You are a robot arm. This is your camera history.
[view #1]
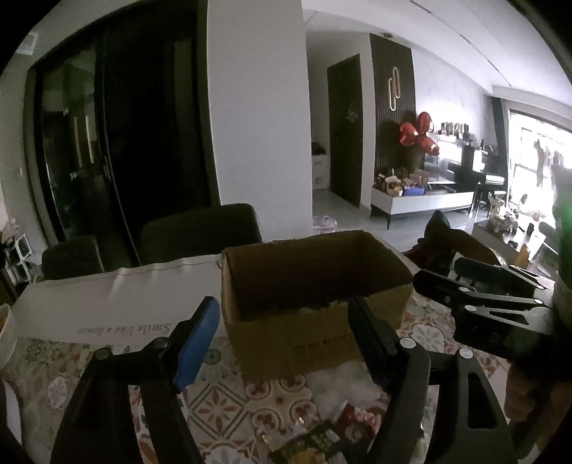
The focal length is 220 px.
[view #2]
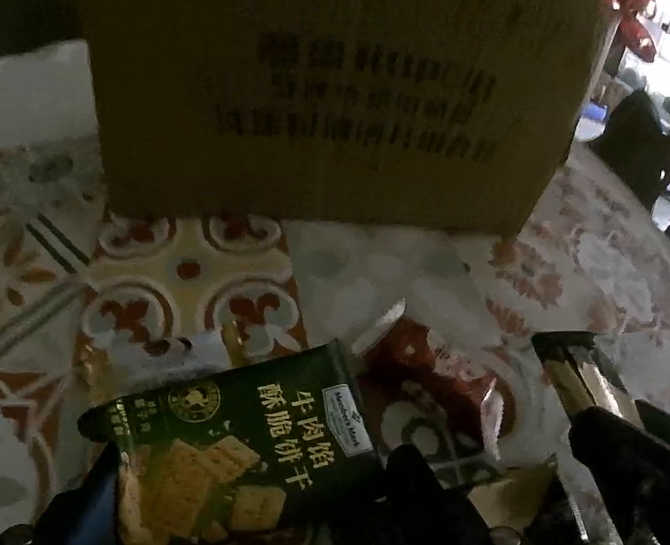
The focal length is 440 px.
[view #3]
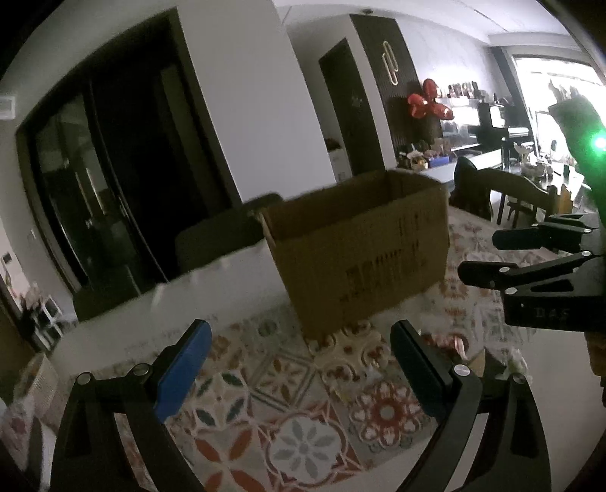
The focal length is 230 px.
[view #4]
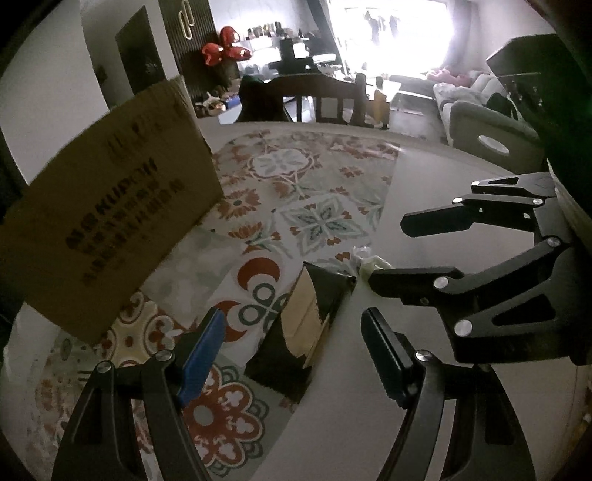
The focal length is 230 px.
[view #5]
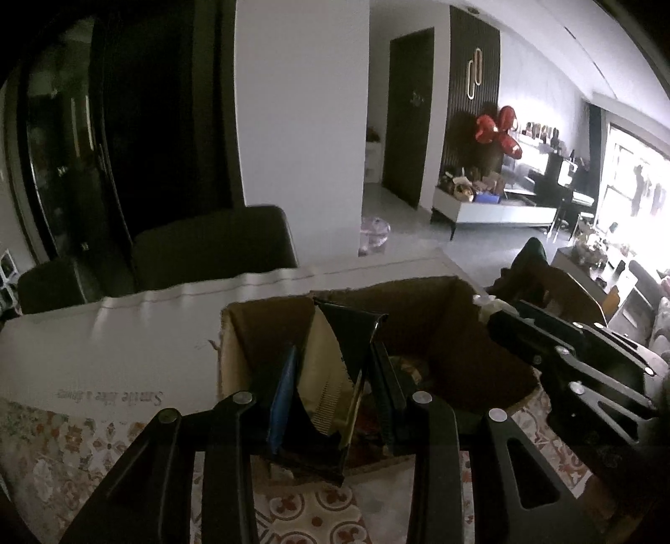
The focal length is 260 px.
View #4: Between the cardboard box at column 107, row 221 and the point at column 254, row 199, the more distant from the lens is the point at column 254, row 199.
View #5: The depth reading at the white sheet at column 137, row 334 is 0.35 metres.
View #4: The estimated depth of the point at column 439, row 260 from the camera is 0.16 metres.
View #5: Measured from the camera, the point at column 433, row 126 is 1.97 metres away.
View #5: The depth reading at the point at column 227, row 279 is 0.48 metres.
